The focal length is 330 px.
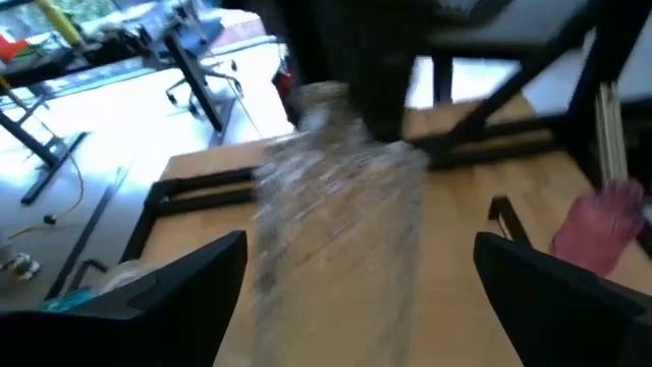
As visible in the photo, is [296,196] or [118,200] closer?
[296,196]

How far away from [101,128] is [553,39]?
303.4 centimetres

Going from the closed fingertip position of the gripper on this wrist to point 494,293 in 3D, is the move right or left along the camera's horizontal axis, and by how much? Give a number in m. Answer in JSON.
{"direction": "right", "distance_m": 0.038}

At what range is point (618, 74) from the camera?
1.363 ft

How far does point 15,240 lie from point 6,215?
1.023ft

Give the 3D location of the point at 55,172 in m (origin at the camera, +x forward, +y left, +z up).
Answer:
(2.313, 1.940, 0.100)

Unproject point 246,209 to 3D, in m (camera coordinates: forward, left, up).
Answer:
(0.580, 0.146, -0.040)

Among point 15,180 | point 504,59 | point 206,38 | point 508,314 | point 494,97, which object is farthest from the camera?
point 15,180

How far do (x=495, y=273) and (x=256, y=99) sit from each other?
2454 millimetres

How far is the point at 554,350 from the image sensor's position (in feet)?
0.241

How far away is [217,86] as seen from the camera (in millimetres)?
2595

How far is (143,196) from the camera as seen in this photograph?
76.69 inches

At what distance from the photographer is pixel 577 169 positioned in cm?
48.2

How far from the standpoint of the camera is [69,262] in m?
1.710

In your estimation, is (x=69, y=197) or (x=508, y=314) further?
(x=69, y=197)

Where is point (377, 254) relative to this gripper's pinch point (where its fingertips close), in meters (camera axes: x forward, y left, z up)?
(0.004, -0.007, -0.004)

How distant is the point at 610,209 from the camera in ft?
1.124

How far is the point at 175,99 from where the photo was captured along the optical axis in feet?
8.685

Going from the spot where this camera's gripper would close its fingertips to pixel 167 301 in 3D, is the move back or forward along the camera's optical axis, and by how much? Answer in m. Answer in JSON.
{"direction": "back", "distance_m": 0.046}

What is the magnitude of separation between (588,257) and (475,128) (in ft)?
0.701

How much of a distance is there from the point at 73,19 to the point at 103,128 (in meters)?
1.001

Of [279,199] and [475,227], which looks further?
[475,227]

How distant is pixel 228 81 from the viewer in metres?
2.606

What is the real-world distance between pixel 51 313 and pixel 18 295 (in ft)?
7.426

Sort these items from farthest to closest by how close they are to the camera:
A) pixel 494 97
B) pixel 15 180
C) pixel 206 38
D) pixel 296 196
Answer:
pixel 15 180 → pixel 206 38 → pixel 494 97 → pixel 296 196

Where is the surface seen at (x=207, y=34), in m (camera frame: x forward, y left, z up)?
(2.104, 0.781, 0.981)

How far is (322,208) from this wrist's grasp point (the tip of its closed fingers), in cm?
1.7
